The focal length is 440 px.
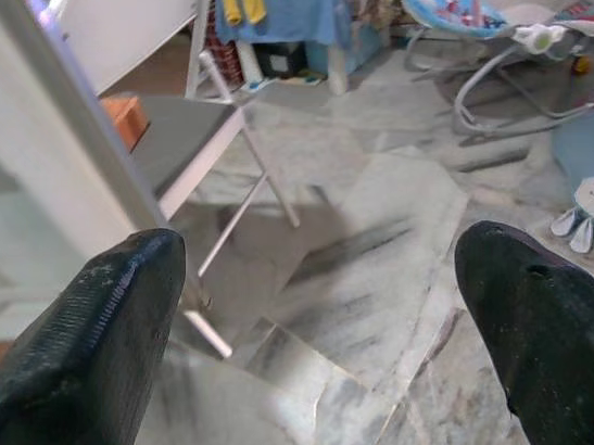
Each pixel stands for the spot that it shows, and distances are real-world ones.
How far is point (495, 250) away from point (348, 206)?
112.4cm

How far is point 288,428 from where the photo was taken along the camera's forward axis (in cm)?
82.1

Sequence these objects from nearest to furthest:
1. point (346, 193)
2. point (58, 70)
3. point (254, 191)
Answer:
1. point (58, 70)
2. point (254, 191)
3. point (346, 193)

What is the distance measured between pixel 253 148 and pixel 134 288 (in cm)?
99.1

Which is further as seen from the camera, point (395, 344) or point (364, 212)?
point (364, 212)

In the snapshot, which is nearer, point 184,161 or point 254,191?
point 184,161

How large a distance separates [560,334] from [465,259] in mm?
34

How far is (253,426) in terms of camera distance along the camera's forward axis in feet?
2.736

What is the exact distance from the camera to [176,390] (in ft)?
2.979

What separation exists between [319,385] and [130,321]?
86.0cm

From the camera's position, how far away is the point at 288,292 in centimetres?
103.3

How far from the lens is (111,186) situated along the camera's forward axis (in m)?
0.531

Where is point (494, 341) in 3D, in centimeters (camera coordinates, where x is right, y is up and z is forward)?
(3.9, -2.3, 8.6)

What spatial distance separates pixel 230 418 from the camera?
85.0cm

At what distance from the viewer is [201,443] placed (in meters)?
0.827

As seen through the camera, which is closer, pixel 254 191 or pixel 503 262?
pixel 503 262

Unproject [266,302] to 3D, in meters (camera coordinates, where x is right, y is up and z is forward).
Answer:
(-0.071, -0.185, 1.023)

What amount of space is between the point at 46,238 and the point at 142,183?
138 millimetres

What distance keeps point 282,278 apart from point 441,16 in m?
0.840

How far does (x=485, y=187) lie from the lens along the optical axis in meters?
1.162

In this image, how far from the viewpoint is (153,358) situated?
3.18 inches

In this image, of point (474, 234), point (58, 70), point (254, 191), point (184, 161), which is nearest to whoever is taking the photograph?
point (474, 234)

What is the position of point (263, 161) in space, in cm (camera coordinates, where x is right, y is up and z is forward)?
(-8.2, 14.9, 107.2)
